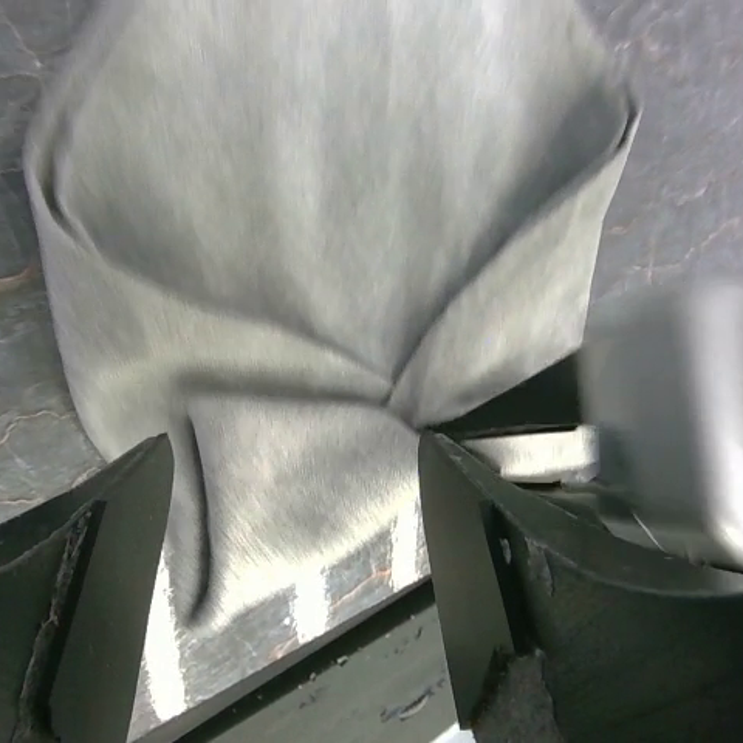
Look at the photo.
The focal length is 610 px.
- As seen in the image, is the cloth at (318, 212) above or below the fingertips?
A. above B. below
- A.
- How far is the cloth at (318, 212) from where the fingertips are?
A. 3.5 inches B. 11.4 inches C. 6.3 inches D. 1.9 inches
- A.
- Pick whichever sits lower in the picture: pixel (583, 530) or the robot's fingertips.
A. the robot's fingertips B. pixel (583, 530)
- B.
